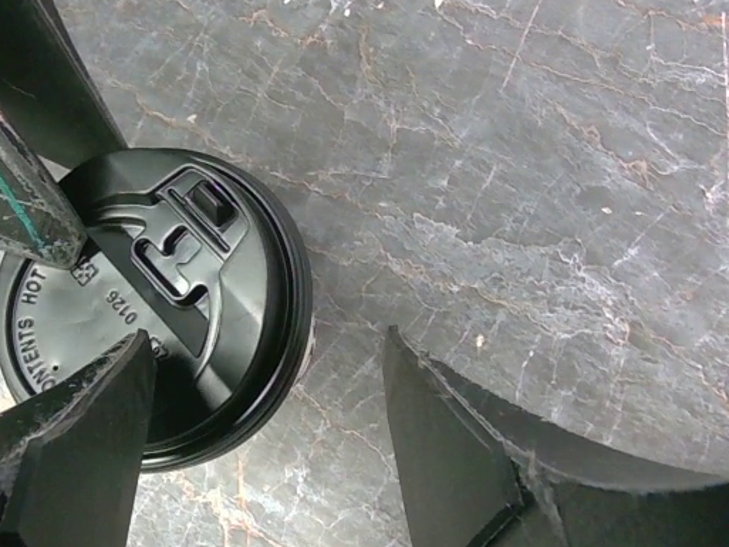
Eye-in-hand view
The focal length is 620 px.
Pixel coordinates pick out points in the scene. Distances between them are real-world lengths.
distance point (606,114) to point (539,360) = 0.11 m.
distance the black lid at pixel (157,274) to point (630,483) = 0.12 m.
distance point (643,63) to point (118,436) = 0.26 m.
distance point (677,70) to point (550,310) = 0.12 m.
